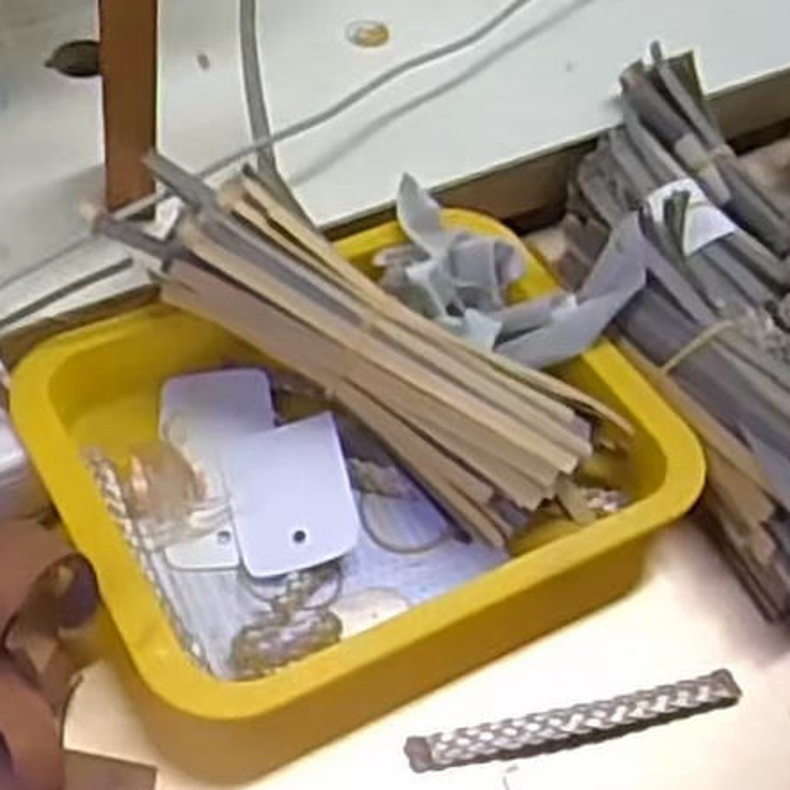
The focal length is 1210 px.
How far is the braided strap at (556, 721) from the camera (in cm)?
48.3
